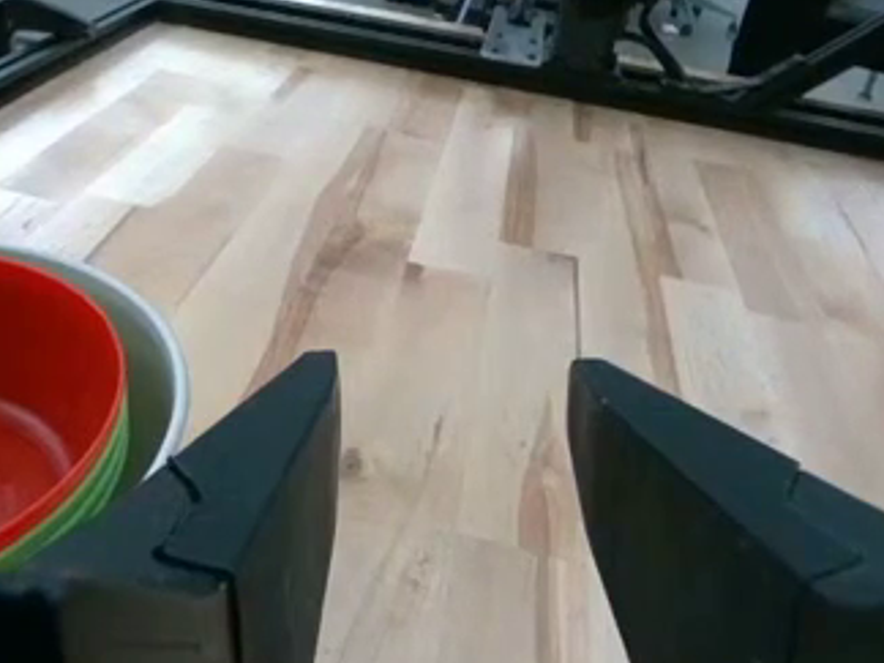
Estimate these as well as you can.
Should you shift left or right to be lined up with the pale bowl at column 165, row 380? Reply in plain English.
Going by the photo, left.
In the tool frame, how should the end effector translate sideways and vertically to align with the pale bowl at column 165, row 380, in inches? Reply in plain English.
Go 2.6 inches to the left and 2.3 inches down.
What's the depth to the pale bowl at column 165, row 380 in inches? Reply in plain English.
9.1 inches or so.
